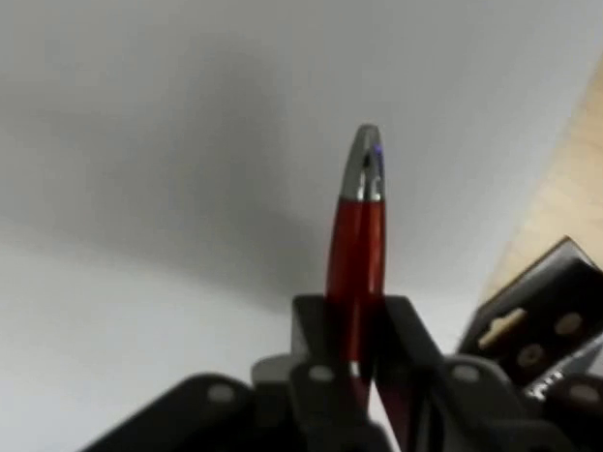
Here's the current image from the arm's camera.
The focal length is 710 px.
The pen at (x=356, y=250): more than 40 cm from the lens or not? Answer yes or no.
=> no
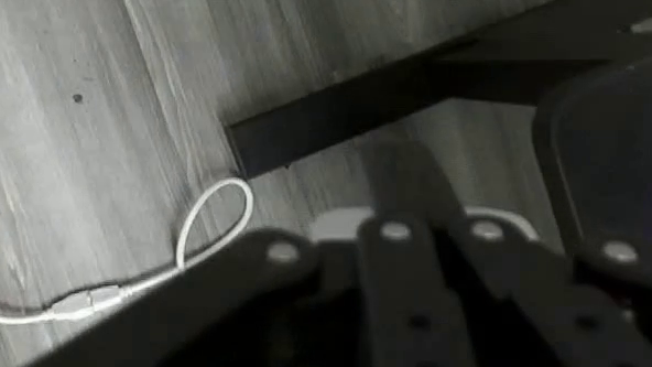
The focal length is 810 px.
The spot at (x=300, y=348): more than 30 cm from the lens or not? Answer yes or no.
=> no
